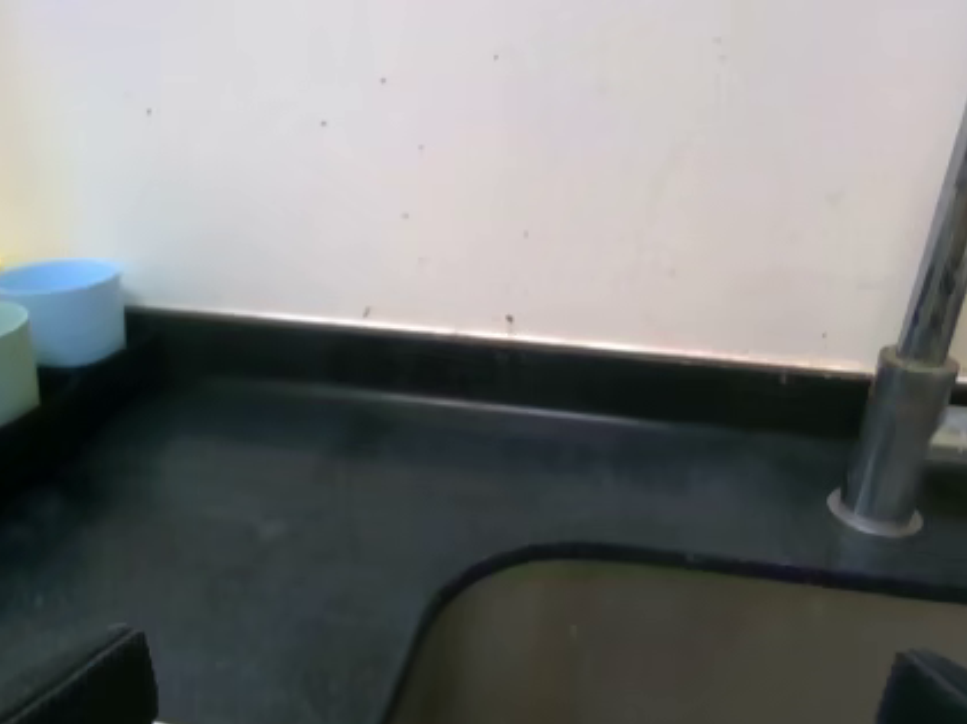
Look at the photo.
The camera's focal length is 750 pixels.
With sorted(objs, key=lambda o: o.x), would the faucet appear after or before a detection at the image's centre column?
after
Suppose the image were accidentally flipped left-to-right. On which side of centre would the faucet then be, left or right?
left
